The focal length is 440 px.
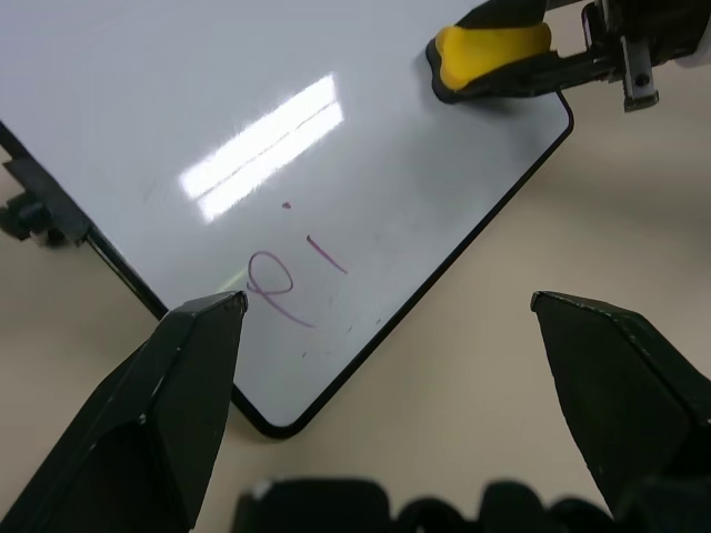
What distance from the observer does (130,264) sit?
0.15 meters

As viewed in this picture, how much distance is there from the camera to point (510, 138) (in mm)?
255

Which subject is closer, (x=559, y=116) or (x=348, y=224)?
(x=348, y=224)

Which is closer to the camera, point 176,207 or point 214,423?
point 214,423

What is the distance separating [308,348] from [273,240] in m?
0.05

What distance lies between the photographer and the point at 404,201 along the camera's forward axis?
214 millimetres

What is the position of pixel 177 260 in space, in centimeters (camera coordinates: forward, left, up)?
(15.9, 6.5, 0.3)

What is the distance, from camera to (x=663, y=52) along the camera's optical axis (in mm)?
195

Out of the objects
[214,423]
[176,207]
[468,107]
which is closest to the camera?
[214,423]

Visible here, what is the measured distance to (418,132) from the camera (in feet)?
0.73

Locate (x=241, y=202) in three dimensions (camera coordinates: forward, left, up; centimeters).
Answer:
(17.4, 4.5, 2.6)

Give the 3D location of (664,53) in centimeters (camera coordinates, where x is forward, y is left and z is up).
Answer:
(19.6, -14.0, 9.8)

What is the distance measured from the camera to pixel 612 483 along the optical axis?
73 mm

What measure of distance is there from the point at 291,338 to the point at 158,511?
11.3 centimetres

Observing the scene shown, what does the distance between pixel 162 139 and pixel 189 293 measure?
0.06 m

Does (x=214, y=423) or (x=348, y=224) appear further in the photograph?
(x=348, y=224)

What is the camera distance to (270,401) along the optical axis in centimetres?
17.0

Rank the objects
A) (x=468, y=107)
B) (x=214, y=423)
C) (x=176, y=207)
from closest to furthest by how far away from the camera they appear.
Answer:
(x=214, y=423) → (x=176, y=207) → (x=468, y=107)

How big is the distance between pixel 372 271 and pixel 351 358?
1.58 inches

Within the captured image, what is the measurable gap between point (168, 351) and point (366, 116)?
0.555 feet

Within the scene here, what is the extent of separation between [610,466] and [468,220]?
169 mm

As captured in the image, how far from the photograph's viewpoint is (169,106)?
16.4 centimetres

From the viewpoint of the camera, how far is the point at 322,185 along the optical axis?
0.19 metres
